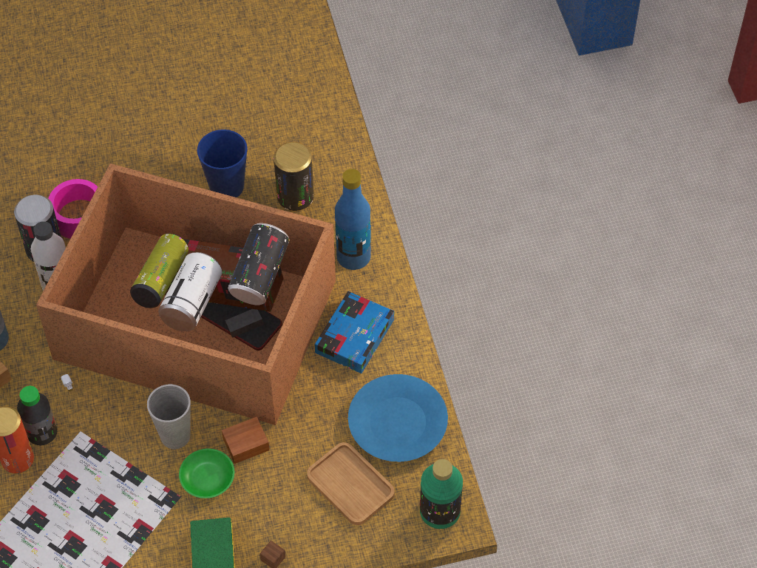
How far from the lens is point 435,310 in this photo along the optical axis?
414.4cm

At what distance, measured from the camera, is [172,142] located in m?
3.221

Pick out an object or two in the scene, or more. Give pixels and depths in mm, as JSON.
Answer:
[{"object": "can", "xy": [159, 271], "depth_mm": 2880}]

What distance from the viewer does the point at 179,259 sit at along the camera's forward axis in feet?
9.585

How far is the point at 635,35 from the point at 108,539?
2.381 meters

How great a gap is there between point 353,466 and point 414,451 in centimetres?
10.1

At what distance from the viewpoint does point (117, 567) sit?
275.7 cm

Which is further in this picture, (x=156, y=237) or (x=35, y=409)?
(x=156, y=237)

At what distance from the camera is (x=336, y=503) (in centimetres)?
280.5

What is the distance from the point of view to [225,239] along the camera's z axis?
9.969 ft

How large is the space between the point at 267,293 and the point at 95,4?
85.5 cm

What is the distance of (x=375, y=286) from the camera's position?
3.046 meters

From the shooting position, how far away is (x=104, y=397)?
2.926 meters

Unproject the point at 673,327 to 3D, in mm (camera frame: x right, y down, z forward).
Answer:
(688, 101, 4117)

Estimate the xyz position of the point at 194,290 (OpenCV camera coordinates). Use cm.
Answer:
(-29.7, 1.0, 285.0)

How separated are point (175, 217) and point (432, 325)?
1.210 meters

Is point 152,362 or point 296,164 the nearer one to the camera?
point 152,362

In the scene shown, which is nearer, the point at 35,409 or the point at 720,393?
the point at 35,409
